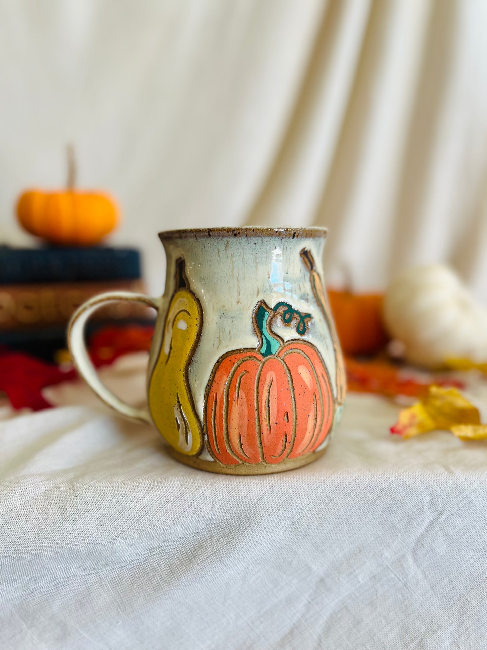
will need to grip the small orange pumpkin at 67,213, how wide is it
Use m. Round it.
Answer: 0.07 metres
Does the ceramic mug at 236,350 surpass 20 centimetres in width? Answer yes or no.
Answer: no
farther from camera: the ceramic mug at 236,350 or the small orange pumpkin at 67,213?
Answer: the small orange pumpkin
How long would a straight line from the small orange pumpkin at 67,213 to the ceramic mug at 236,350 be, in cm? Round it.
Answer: 31 centimetres
